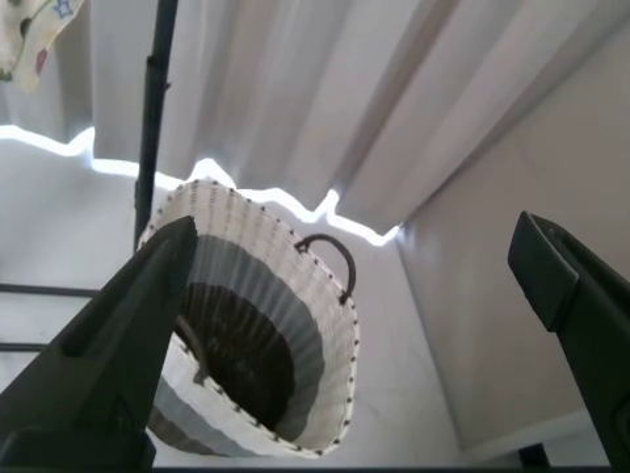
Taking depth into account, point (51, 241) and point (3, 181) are 21 centimeters apart.
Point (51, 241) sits 113 centimeters from the camera.
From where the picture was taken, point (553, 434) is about 101 centimeters away.
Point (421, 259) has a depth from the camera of 150 centimeters.
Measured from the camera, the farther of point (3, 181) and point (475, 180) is point (475, 180).
